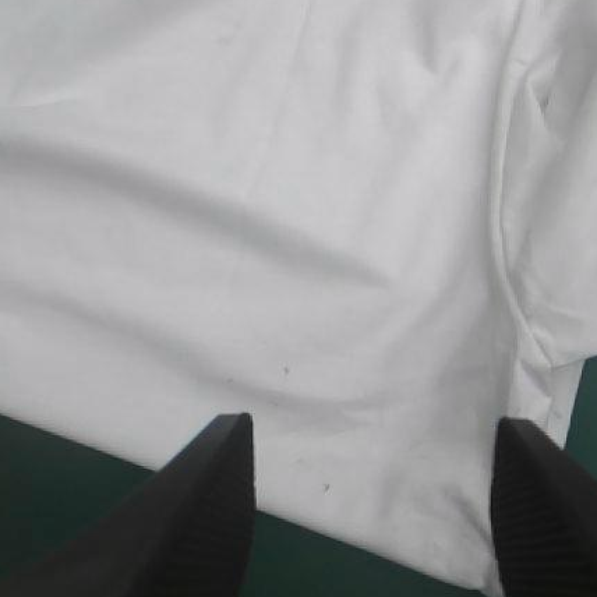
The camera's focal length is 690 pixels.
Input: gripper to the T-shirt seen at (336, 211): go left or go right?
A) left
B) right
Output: A)
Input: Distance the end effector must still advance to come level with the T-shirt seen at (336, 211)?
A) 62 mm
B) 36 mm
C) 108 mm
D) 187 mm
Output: D)
